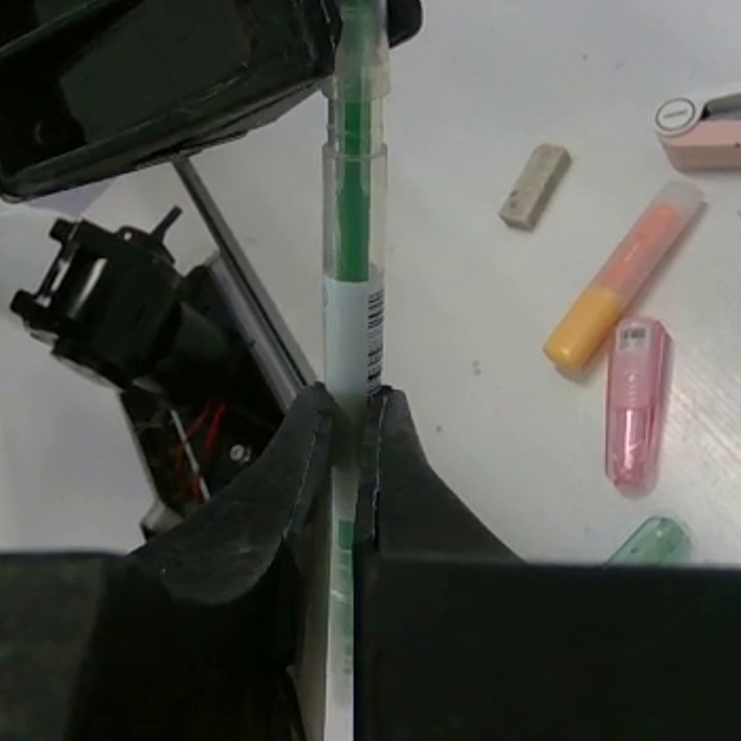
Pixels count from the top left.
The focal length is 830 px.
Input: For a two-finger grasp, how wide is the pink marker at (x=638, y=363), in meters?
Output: Maybe 0.026 meters.
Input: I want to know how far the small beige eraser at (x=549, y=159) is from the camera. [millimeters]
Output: The camera is 498 millimeters from the small beige eraser at (x=549, y=159).
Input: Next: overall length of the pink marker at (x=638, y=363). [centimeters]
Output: I make the pink marker at (x=638, y=363) about 8.5 centimeters.
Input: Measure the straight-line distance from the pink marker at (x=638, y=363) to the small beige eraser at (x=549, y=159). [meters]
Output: It's about 0.152 meters.
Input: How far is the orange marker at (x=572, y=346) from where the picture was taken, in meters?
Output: The camera is 0.421 meters from the orange marker at (x=572, y=346).
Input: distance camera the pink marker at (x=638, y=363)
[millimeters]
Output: It's roughly 401 millimeters from the lens.
